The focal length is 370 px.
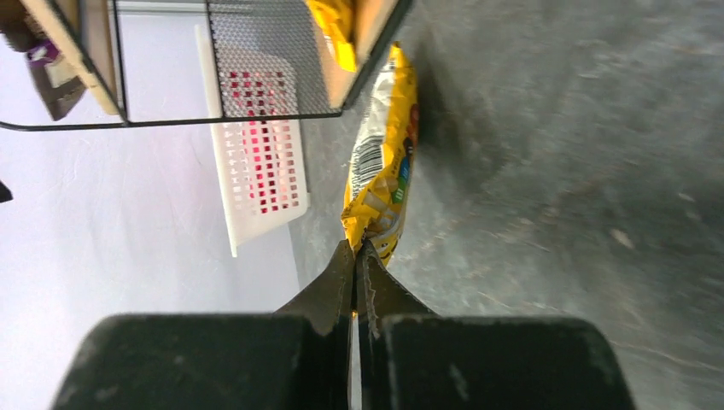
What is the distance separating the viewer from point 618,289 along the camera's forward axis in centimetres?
11.0

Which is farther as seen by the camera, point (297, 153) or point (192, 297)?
point (192, 297)

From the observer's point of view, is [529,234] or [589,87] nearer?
[589,87]

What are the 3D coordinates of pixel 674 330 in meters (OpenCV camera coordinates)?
(0.083, 0.033, 0.097)

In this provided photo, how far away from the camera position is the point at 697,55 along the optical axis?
0.083 metres

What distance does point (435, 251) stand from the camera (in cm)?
20.7

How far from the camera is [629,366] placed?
11.0cm

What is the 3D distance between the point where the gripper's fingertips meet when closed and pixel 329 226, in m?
0.269

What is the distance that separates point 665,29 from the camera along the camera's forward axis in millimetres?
88

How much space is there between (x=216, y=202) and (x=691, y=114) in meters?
0.751

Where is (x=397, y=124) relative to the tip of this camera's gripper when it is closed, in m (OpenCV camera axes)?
(0.018, -0.053, 0.013)

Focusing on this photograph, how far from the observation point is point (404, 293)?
90 millimetres

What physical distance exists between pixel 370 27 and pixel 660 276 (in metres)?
0.178

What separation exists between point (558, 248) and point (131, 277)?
2.457ft

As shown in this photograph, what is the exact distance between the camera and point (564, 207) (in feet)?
0.403

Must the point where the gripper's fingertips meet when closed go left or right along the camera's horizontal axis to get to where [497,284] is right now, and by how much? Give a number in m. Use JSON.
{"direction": "right", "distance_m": 0.062}

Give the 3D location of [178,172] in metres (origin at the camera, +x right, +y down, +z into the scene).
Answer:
(-0.356, -0.067, 0.722)

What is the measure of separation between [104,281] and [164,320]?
782 mm

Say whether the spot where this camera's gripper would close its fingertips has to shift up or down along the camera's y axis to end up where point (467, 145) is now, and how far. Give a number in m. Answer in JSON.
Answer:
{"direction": "up", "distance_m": 0.044}

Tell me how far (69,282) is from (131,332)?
0.796 metres

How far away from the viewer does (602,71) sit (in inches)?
4.08

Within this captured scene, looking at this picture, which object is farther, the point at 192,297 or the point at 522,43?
the point at 192,297

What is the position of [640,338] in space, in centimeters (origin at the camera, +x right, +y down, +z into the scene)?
(8.1, 3.8, 10.6)

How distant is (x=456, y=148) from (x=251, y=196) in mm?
312

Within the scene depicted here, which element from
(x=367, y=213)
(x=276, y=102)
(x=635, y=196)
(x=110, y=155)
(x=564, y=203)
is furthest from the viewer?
(x=110, y=155)

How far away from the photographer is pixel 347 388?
58mm

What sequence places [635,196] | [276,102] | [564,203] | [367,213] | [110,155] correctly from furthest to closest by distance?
[110,155] → [276,102] → [367,213] → [564,203] → [635,196]
